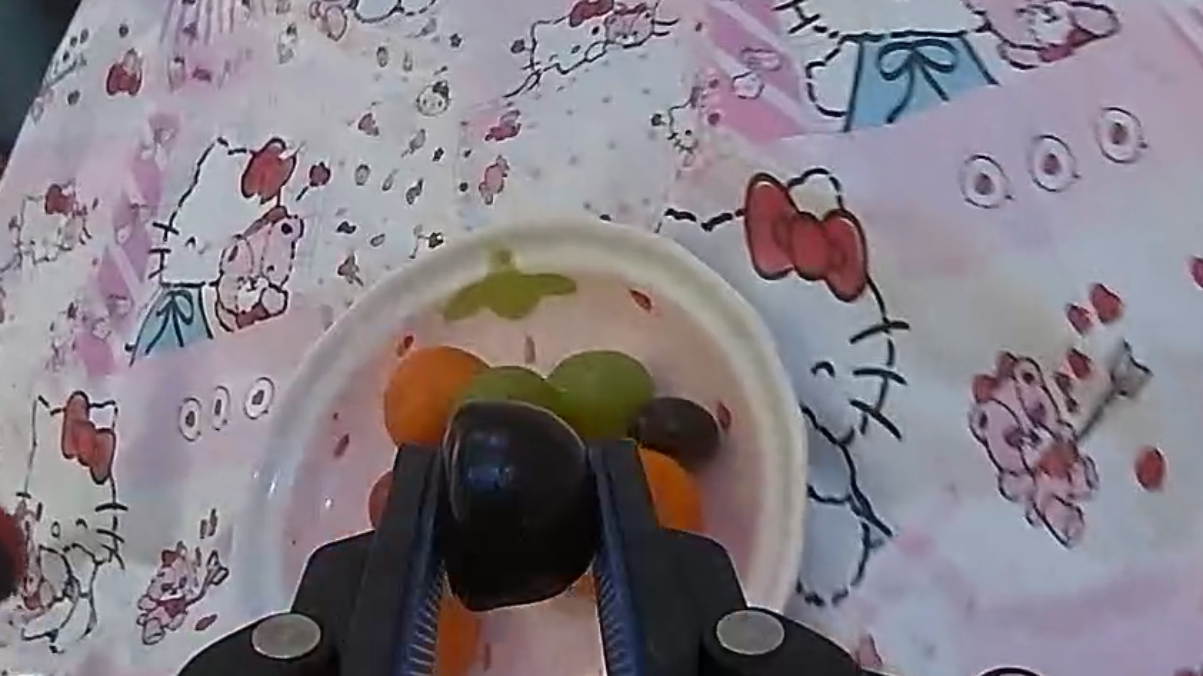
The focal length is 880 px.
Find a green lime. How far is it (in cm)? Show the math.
Position in the image: (605, 388)
Edge pixels: (559, 395), (653, 395)
Apparent size = 653 - 559 = 94 px
Physical size: about 2.8 cm
Distance = focal length * physical size / apparent size = 880 * 2.8 / 94 = 26.2 cm
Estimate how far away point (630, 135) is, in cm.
31.4
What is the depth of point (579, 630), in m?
0.246
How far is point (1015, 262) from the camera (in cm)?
21.3
